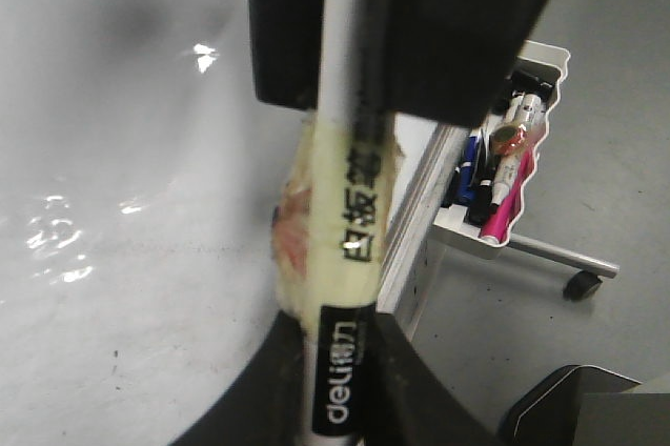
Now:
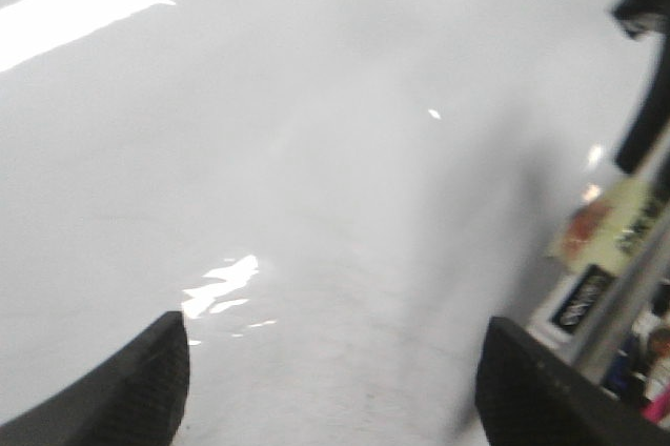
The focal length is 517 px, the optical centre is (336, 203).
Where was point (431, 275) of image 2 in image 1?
[183, 156]
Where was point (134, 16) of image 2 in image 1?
out of view
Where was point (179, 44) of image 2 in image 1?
out of view
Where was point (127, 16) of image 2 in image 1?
out of view
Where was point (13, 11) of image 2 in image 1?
out of view
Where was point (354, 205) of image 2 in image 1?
[9, 79]
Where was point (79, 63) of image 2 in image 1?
out of view
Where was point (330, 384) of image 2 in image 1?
[43, 366]
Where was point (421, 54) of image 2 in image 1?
out of view
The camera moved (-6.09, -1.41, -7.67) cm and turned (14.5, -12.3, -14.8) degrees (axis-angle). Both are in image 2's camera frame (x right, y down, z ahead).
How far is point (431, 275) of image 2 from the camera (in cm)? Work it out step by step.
Match in image 1: (183, 156)
Lens distortion: small
Without the rotation = (183, 156) rotated by (-14.5, 12.3, 14.8) degrees = (297, 264)
Disparity in x = 297 − 431 = -134 px
Pixels from centre = 297 − 336 = -39 px
Depth = (focal length × move right − pixels from centre × move ahead) ÷ disparity = (517 × (-6.09) − (-39) × (-7.67)) ÷ (-134) = (-3148.53 − 299.13) ÷ (-134) = -3447.66 ÷ (-134) = 25.7 cm
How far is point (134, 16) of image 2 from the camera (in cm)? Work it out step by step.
Match in image 1: out of view, so can't triangulate
Estimated depth ≈ 21.7 cm
